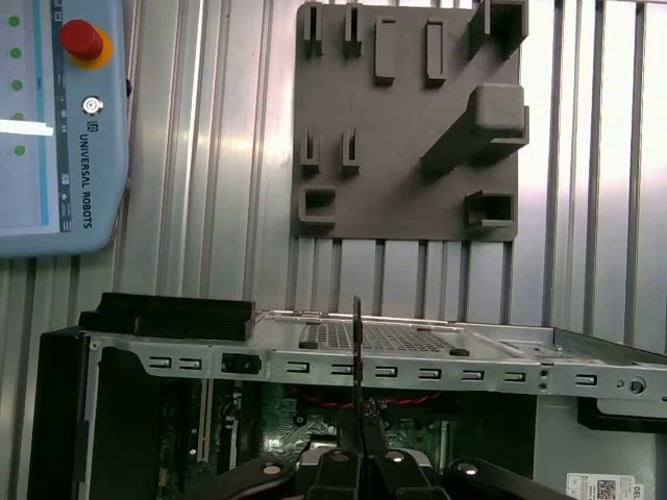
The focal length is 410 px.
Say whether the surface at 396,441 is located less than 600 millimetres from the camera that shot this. Yep
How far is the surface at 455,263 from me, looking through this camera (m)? 0.380
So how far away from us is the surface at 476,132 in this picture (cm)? 24.8
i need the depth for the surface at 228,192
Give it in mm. 378
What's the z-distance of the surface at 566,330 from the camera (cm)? 35.7
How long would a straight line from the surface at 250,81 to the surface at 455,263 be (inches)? 10.0
